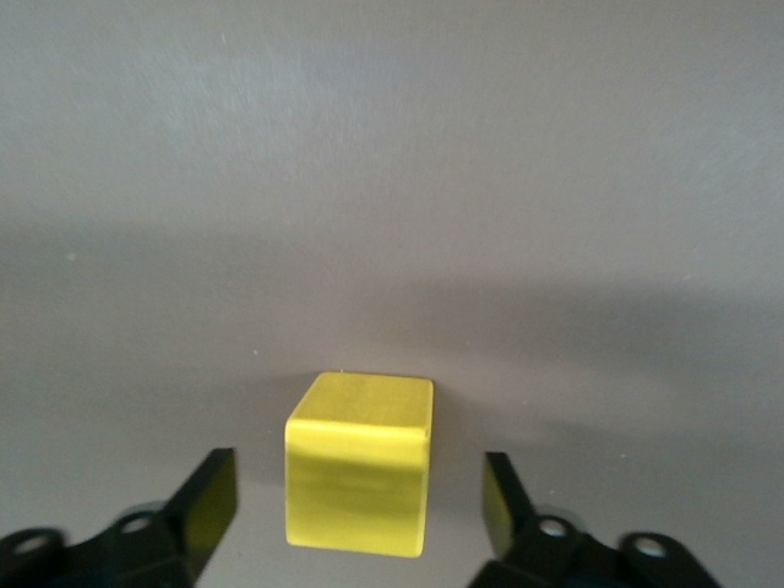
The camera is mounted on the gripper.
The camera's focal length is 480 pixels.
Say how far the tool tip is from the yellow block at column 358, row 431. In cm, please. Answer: 1.7 centimeters.
